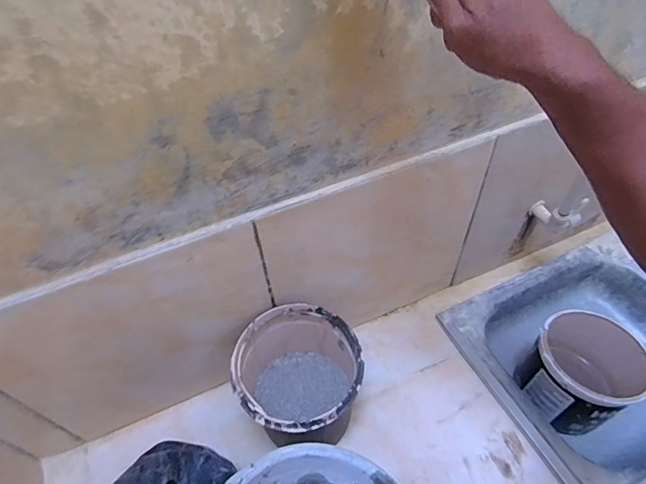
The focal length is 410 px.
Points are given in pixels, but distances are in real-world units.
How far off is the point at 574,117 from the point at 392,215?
1.133ft

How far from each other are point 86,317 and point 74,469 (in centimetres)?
36.3

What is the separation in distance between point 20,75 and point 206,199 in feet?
0.715

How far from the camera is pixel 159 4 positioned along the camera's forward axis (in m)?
0.343

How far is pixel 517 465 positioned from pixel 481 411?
0.094 m

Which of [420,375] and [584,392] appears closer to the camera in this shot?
[584,392]

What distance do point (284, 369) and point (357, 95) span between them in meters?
0.478

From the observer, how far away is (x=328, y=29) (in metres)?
0.422

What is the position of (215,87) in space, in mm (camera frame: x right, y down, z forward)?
(-109, -156, 413)

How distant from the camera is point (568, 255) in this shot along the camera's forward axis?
3.141ft

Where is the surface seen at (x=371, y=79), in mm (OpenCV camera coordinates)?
(56, -191, 486)

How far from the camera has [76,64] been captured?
1.148 feet

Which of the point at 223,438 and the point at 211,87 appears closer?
the point at 211,87

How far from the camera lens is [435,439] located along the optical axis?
2.370ft

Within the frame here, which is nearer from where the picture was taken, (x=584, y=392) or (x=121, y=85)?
(x=121, y=85)

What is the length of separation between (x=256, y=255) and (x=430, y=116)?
0.308 m

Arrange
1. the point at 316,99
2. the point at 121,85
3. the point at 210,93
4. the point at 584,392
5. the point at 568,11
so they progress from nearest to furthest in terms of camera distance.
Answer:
the point at 121,85 < the point at 210,93 < the point at 316,99 < the point at 568,11 < the point at 584,392

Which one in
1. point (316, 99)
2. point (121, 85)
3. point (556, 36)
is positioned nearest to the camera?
point (556, 36)

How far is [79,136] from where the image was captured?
0.386m

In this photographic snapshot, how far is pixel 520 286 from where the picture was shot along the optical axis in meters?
0.910

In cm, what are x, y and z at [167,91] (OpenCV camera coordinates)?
(-15.2, -14.7, 39.8)

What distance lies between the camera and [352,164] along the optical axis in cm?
56.4

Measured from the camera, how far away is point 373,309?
0.843 meters
